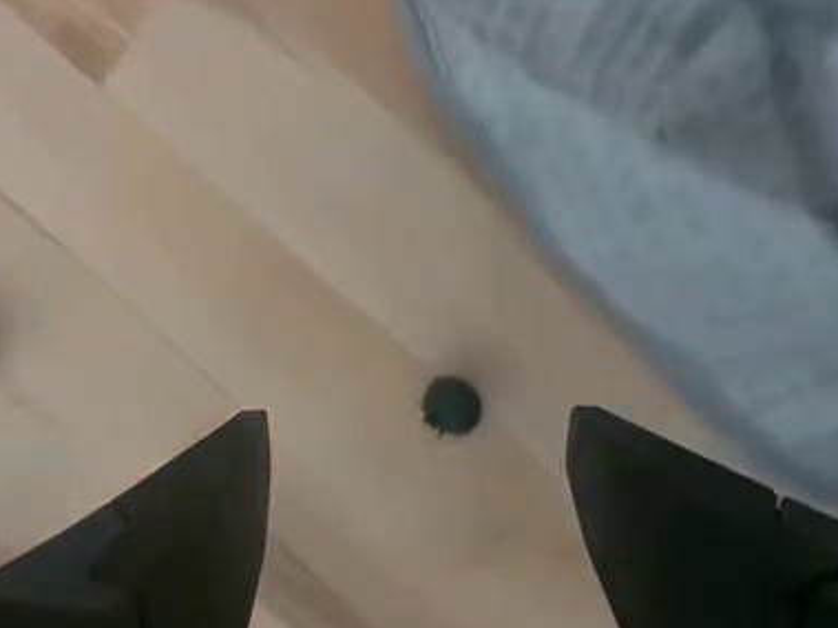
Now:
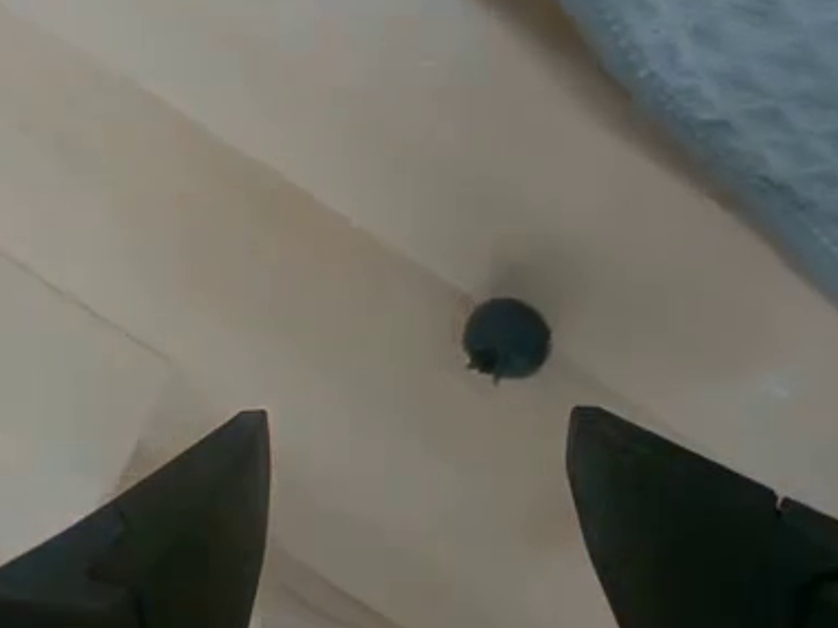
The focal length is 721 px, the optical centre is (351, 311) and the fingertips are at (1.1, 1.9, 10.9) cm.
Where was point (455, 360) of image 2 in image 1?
[414, 416]
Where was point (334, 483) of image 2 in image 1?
[322, 497]
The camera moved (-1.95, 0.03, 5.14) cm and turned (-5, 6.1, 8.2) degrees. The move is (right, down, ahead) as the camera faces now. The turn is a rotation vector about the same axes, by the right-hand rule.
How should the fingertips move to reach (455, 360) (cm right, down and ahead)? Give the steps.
Same point in image 1: (414, 416)
Lens distortion: small
Without the rotation = (414, 416) rotated by (5, -6.1, -8.2) degrees = (347, 348)
Disparity in x = 347 - 455 = -108 px
Pixels from centre = 347 - 351 = -4 px
Depth = (focal length * move right - pixels from centre * move ahead) / disparity = (721 * (-1.95) - (-4) * 5.14) / (-108) = (-1405.95 - (-20.56)) / (-108) = -1385.39 / (-108) = 12.8 cm
Right of the camera = (x - centre x) * depth / focal length = (455 - 351) * 12.8 / 721 = 1.8 cm
Down from the camera = (y - centre y) * depth / focal length = (360 - 311) * 12.8 / 721 = 0.9 cm
Offset = (right, down, depth) - fingertips = (1.8, 0.9, 12.8) - (1.1, 1.9, 10.9) = (0.7, -1.0, 1.9) cm
Would closing now pinch that exact spot? no
